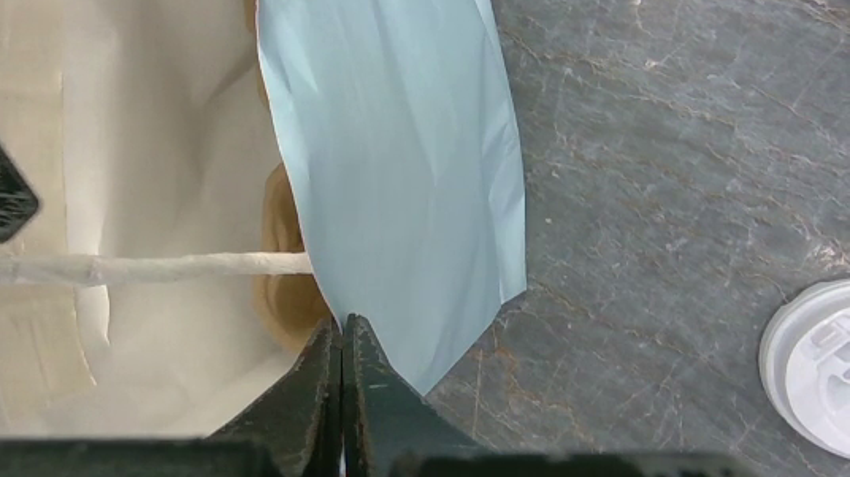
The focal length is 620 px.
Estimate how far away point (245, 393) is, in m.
0.292
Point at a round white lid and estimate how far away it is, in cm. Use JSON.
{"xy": [806, 339], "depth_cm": 28.4}
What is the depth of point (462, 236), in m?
0.236
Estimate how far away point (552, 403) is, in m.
0.376
